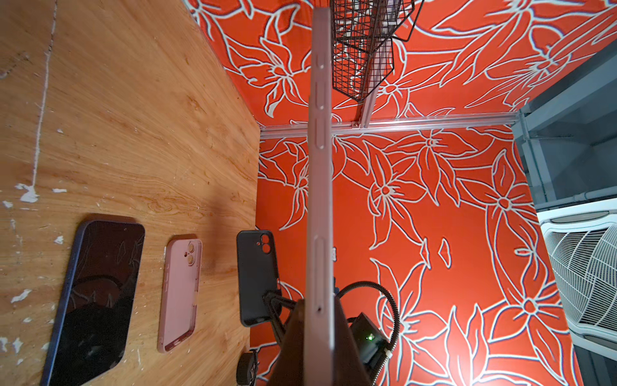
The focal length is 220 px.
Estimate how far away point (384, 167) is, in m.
0.799
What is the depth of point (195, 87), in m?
0.414
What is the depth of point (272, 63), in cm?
56.8
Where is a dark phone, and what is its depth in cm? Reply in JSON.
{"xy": [258, 270], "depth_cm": 43.4}
